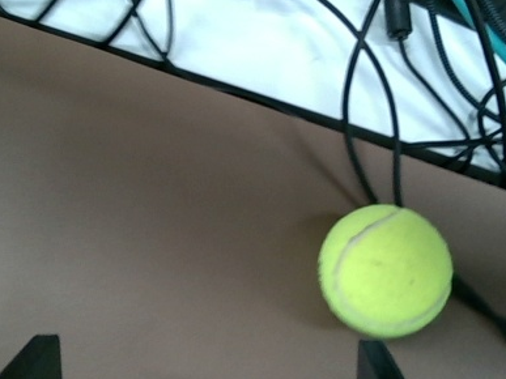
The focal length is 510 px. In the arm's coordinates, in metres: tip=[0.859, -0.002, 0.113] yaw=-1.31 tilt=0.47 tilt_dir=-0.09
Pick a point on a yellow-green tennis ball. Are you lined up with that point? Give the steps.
Yellow-green tennis ball: at (383, 259)
Spot straight below the gripper: (188, 345)
Gap right in the image ≈ 0.088 m
Gap up in the image ≈ 0.039 m
Image right, in the arm's axes = (cos(yaw), sin(yaw)) = (cos(-1.31), sin(-1.31)) = (0.258, -0.966)
Image up, in the arm's axes = (-sin(yaw), cos(yaw)) = (0.966, 0.258)
Move = gap right × image right + gap up × image up = 0.088 × (0.258, -0.966) + 0.039 × (0.966, 0.258) = (0.060, -0.075) m
Target = tip + move = (0.859, -0.002) + (0.060, -0.075) = (0.919, -0.077) m
Distance to move = √(0.060² + (-0.075)²) = 0.096 m
Lined up (within 0.02 m)? 0.096 ≥ 0.02, so no
